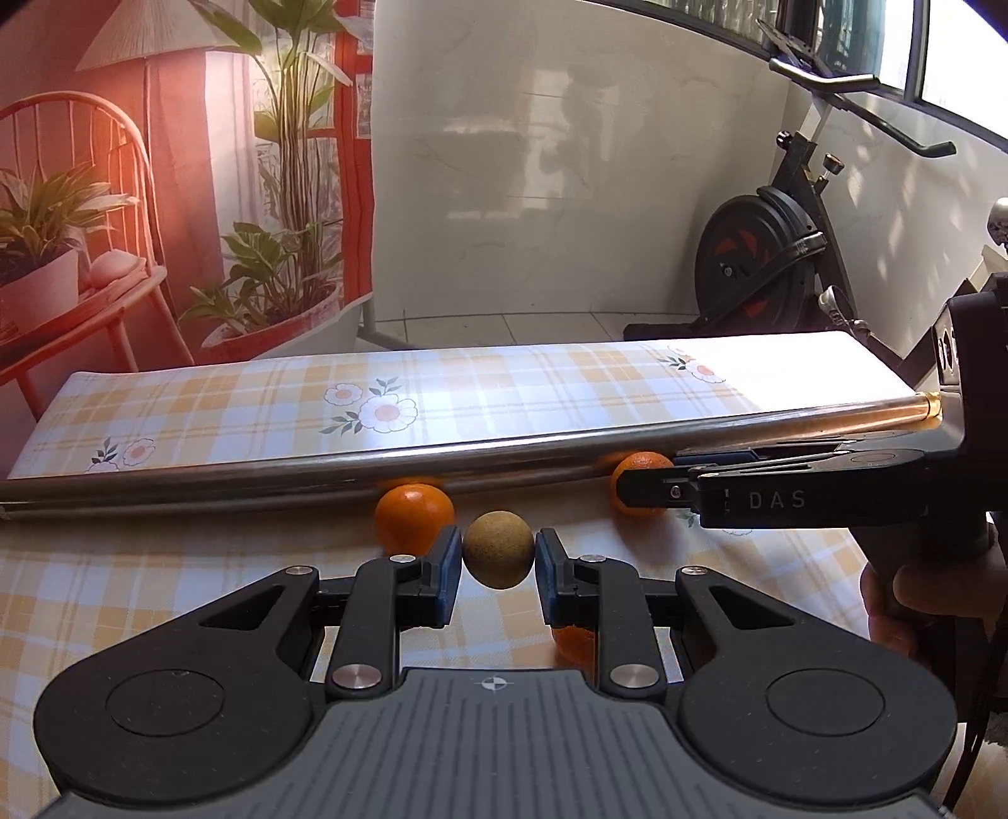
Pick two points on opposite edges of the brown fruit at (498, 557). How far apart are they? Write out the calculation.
True span: about 2.4 cm
Edge pixels: (498, 511), (498, 589)
Apparent span = 589 - 511 = 78 px
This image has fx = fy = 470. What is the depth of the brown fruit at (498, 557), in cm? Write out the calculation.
Distance = focal length * true span / apparent span = 470 * 2.4 / 78 = 14.5 cm
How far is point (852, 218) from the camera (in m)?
0.94
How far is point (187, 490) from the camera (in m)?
0.21
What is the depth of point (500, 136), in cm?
106.1
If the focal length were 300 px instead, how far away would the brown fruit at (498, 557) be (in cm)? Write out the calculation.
Distance = focal length * true span / apparent span = 300 * 2.4 / 78 = 9.2 cm
